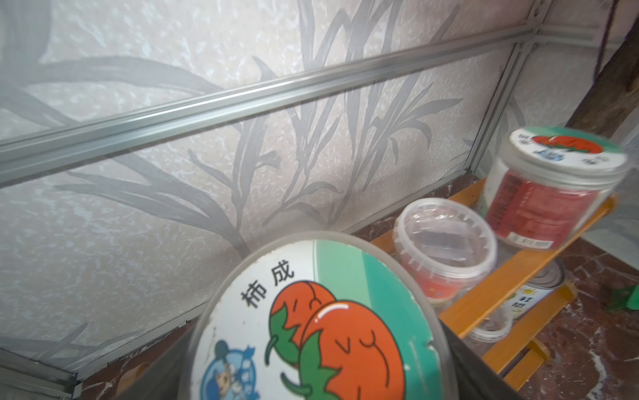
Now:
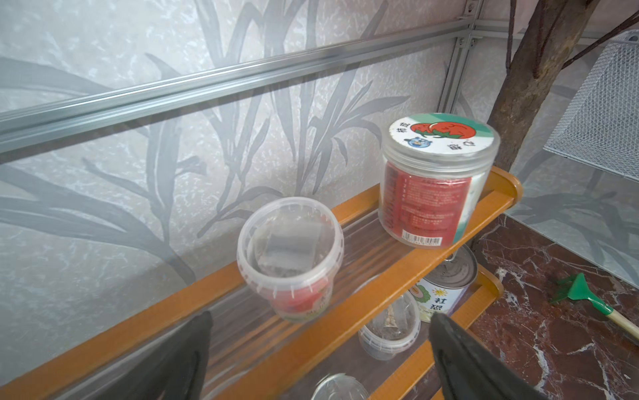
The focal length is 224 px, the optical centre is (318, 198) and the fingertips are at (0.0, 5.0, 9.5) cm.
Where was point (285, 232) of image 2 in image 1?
[433, 228]
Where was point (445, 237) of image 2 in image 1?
[556, 241]
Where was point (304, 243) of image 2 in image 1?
[453, 239]
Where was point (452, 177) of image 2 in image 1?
[584, 189]
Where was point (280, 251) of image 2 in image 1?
[436, 244]
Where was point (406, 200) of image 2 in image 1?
[525, 206]
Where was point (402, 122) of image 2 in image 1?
[520, 134]
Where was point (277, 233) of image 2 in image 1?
[426, 228]
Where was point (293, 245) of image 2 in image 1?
[443, 239]
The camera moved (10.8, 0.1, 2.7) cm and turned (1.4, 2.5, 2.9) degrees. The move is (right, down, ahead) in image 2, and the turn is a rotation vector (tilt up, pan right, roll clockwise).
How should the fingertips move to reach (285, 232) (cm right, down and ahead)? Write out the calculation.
Match in image 1: (433, 228)
Lens distortion: small
With the camera's turn undone = (433, 228) rotated by (-1.4, -2.5, -2.9) degrees = (423, 227)
Disparity in x = 423 − 285 = 138 px
Pixels from centre = 423 − 318 = 105 px
Depth = (focal length × move right − pixels from centre × move ahead) / disparity = (224 × 10.8 − 105 × 2.7) / 138 = (2419.2 − 283.5) / 138 = 2135.7 / 138 = 15.5 cm
Right of the camera ≈ -2.2 cm
Down from the camera ≈ 2.1 cm
Offset = (right, down, depth) − fingertips = (-2.2, 2.1, 15.5) − (0.0, 5.0, 9.5) = (-2.2, -2.9, 6.0) cm
Between the fingers? no
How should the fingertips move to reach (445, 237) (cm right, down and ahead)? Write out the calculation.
Match in image 1: (556, 241)
Lens distortion: small
With the camera's turn undone = (556, 241) rotated by (-1.4, -2.5, -2.9) degrees = (539, 233)
Disparity in x = 539 − 445 = 94 px
Pixels from centre = 539 − 318 = 221 px
Depth = (focal length × move right − pixels from centre × move ahead) / disparity = (224 × 10.8 − 221 × 2.7) / 94 = (2419.2 − 596.7) / 94 = 1822.5 / 94 = 19.4 cm
Right of the camera ≈ 11.0 cm
Down from the camera ≈ 3.1 cm
Offset = (right, down, depth) − fingertips = (11.0, 3.1, 19.4) − (0.0, 5.0, 9.5) = (11.0, -1.9, 9.9) cm
Between the fingers? no
